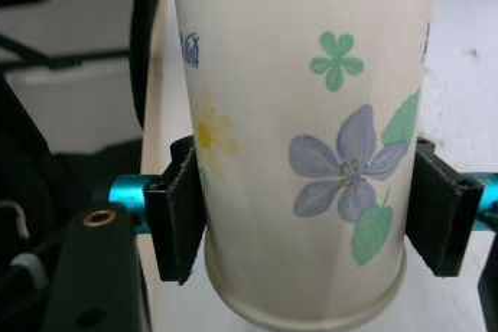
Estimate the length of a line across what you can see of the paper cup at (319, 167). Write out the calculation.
Physical span: about 5.3 cm
Opposite edges: (199, 167), (412, 167)
Span in the image = 412 - 199 = 213 px
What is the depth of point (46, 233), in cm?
28.5
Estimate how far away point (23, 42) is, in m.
1.456
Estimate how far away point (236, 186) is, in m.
0.074
